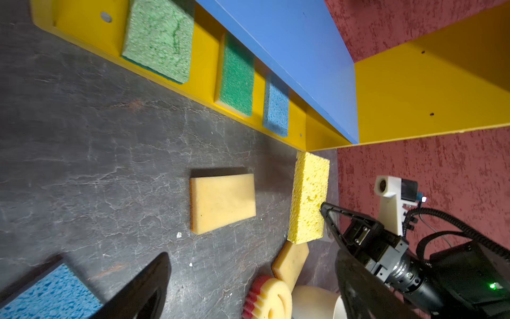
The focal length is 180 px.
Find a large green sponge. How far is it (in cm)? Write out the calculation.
Location: (160, 20)
Edges: (125, 37), (191, 42)
Span in the image = √((191 − 125)² + (42 − 37)²) = 66 px
Real span ≈ 7.6 cm
Distance from the camera = focal length × real span ÷ span in the image = 180 × 7.6 ÷ 66 = 20.7 cm
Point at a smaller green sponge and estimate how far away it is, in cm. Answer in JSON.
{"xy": [236, 59], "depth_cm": 30.2}
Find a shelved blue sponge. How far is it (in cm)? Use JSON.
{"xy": [275, 122], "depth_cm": 38.5}
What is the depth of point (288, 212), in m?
0.433
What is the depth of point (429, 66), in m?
0.356
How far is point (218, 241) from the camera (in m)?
0.282
